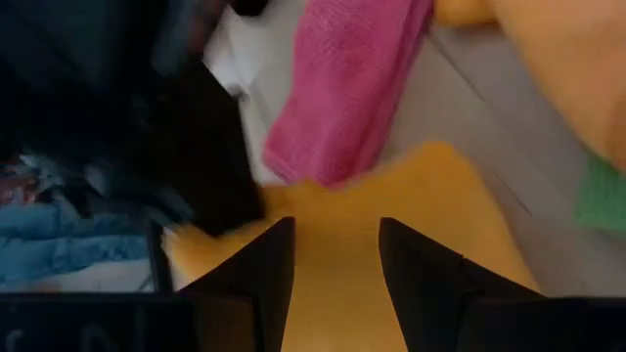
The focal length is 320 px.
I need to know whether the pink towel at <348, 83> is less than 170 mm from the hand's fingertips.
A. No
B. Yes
B
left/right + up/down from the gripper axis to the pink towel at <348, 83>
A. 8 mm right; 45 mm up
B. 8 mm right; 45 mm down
A
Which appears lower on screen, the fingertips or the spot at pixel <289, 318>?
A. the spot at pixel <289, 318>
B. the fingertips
A
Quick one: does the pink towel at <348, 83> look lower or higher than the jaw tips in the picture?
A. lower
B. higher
B
